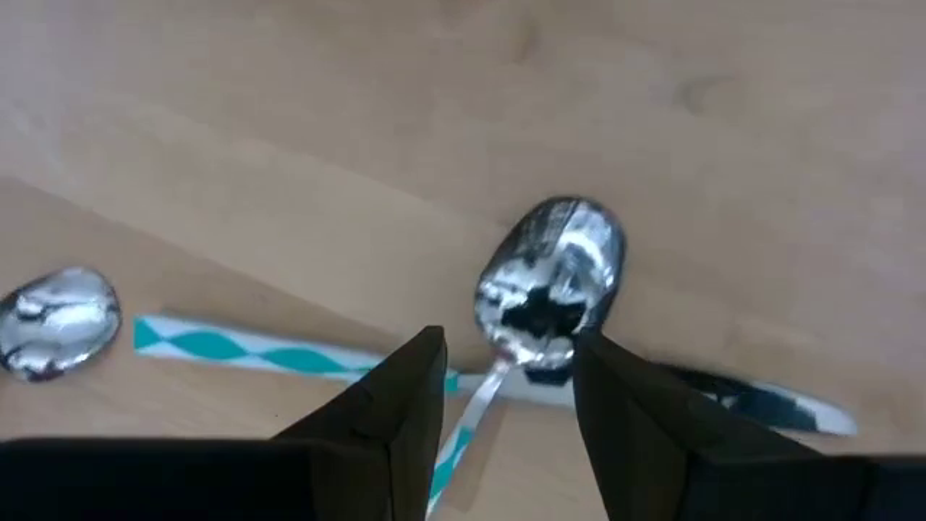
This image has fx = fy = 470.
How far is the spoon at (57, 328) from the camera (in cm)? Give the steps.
Actual size: about 4.1 cm
Opposite edges: (33, 280), (76, 366)
Apparent size = sqrt((76 - 33)^2 + (366 - 280)^2) = 96 px
Depth = focal length * actual size / apparent size = 470 * 4.1 / 96 = 20.1 cm
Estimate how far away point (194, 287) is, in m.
0.179
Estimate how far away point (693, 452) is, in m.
0.059
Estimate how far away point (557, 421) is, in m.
0.153
